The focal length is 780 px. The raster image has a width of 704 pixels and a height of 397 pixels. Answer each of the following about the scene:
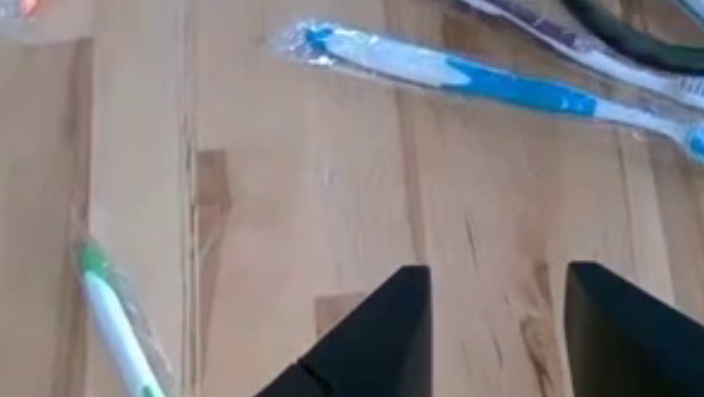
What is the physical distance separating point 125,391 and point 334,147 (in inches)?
4.69

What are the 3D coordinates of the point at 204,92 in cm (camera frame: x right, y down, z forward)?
(-5.9, -4.4, 32.3)

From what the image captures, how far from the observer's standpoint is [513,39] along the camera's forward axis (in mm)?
304

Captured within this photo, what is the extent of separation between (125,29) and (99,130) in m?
0.045

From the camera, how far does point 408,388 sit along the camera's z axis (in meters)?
0.076

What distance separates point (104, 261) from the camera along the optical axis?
0.313 meters

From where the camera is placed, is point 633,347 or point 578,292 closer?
point 633,347

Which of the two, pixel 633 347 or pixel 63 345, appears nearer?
pixel 633 347

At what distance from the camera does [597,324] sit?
0.281 ft

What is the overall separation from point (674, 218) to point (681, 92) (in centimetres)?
5.0

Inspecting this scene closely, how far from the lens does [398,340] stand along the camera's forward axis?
7.9 cm

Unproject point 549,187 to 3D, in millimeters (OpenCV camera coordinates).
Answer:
(76, -4, 289)

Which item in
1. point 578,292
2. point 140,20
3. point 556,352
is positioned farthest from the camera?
point 140,20

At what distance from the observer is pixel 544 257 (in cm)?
28.4

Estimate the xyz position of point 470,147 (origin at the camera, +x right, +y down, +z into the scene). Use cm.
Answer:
(4.7, -2.0, 29.8)

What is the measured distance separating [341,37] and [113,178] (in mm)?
107

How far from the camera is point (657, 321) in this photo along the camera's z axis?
0.082 m

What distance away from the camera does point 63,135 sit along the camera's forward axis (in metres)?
0.330

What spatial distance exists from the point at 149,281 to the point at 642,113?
0.199 metres

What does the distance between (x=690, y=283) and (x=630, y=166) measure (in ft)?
0.158

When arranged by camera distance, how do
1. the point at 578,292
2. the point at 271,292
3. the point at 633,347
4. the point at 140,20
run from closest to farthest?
the point at 633,347
the point at 578,292
the point at 271,292
the point at 140,20

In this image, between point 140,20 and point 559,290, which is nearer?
point 559,290

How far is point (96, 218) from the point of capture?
31.9cm
